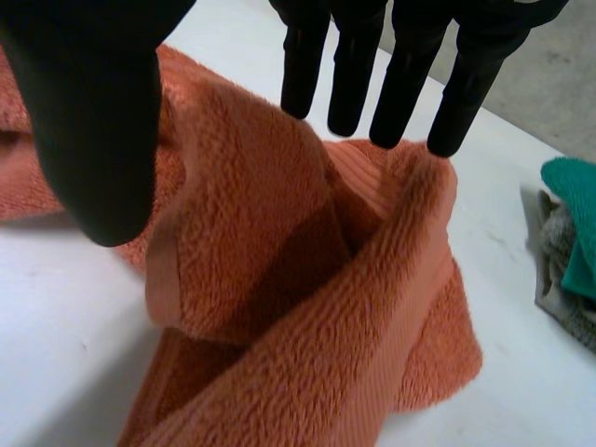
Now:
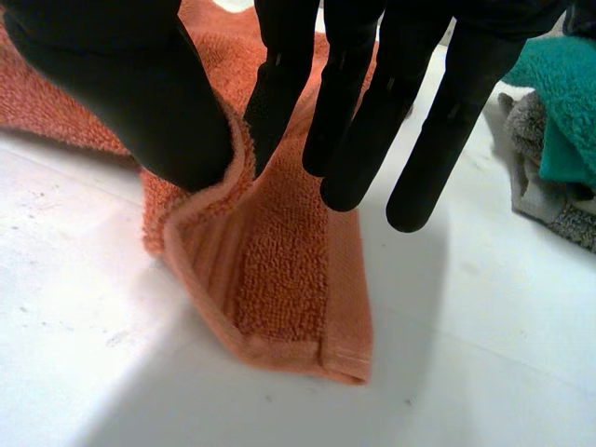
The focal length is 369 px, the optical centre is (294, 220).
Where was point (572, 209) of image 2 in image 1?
[579, 315]
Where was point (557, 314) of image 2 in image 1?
[555, 391]
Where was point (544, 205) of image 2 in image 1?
[559, 305]
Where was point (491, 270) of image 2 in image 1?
[515, 350]
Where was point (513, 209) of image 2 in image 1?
[535, 303]
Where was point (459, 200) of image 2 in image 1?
[498, 288]
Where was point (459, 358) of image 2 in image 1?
[490, 410]
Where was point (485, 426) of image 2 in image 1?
out of view
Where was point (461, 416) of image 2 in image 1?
out of view
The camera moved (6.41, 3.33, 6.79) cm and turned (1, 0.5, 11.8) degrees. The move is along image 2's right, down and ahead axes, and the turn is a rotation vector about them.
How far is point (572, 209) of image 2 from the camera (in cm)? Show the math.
In image 1: (579, 315)
Lens distortion: small
With the camera's turn undone = (579, 315) rotated by (-1, -0.5, -11.8) degrees = (589, 261)
Shift in y = 261 − 209 = 52 px
Pixels from centre = 261 − 220 = 41 px
Depth = (focal length × move down − pixels from centre × move ahead) ÷ shift = (369 × 3.33 − 41 × 6.79) ÷ 52 = (1228.77 − 278.39) ÷ 52 = 950.38 ÷ 52 = 18.3 cm
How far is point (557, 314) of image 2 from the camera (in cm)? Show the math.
In image 1: (555, 391)
Lens distortion: small
With the camera's turn undone = (555, 391) rotated by (-1, -0.5, -11.8) degrees = (582, 341)
Shift in y = 341 − 314 = 27 px
Pixels from centre = 341 − 220 = 121 px
Depth = (focal length × move down − pixels from centre × move ahead) ÷ shift = (369 × 3.33 − 121 × 6.79) ÷ 27 = (1228.77 − 821.59) ÷ 27 = 407.18 ÷ 27 = 15.1 cm
